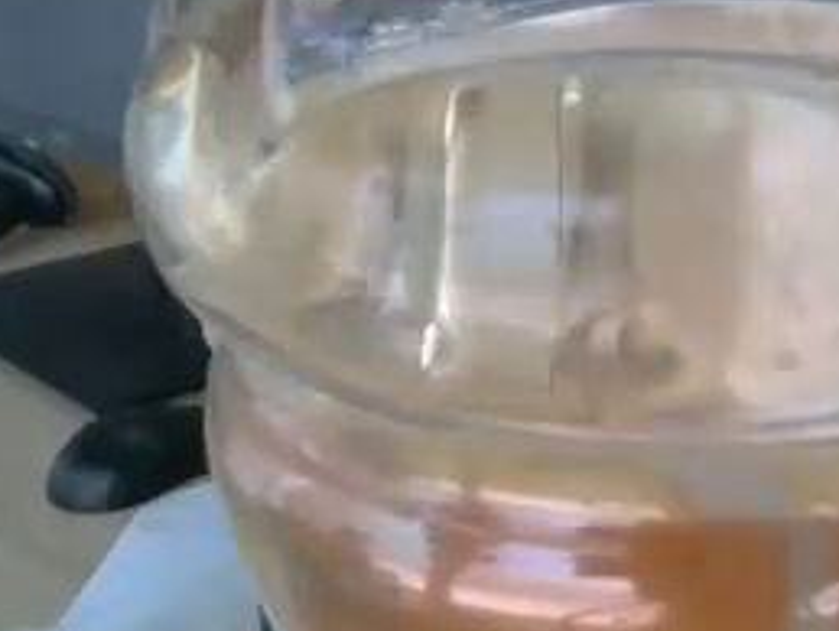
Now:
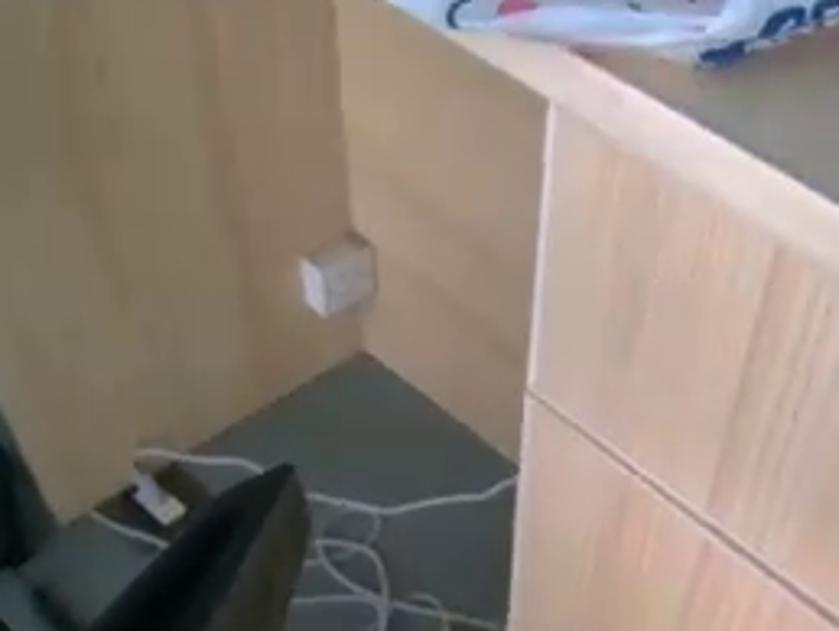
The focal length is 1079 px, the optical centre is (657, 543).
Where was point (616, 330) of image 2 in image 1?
out of view
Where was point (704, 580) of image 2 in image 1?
out of view
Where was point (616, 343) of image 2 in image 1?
out of view
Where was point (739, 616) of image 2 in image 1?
out of view
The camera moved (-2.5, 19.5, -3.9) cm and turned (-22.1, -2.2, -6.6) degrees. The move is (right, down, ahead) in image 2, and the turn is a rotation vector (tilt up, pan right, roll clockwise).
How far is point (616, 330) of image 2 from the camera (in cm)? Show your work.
Match in image 1: out of view, so can't triangulate
Depth ≈ 37.7 cm
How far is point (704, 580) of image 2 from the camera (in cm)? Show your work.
Match in image 1: out of view, so can't triangulate
Depth ≈ 43.5 cm
